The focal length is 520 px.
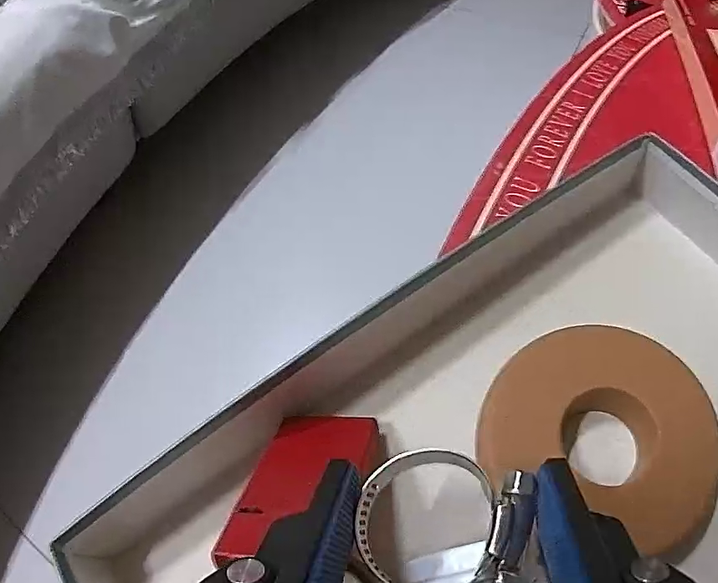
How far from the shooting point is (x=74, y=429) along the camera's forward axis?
0.680 m

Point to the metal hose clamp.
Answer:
(434,519)

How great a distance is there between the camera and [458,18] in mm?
1165

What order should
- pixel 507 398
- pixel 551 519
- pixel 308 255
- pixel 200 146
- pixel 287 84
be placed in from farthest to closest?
pixel 287 84
pixel 200 146
pixel 308 255
pixel 507 398
pixel 551 519

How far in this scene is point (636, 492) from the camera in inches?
5.11

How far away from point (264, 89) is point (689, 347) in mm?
1044

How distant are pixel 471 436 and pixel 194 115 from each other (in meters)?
1.040

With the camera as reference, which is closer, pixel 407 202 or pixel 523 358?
pixel 523 358

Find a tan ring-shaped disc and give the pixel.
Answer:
(599, 443)

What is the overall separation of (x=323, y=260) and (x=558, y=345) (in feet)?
2.073

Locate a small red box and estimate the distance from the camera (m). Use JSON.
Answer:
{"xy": [300, 477], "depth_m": 0.140}

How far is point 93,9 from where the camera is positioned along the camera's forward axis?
1.857 ft

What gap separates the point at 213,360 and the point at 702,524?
66.2 centimetres

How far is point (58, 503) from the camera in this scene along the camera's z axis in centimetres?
62.1

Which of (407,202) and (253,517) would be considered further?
(407,202)

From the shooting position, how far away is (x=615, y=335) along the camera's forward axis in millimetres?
160

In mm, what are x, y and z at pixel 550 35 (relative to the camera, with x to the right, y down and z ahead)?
(443, -652, 1104)

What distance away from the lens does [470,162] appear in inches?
34.08

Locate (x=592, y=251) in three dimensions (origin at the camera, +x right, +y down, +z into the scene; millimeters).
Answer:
(98, -19, 202)

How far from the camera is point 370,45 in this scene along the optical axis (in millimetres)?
1110
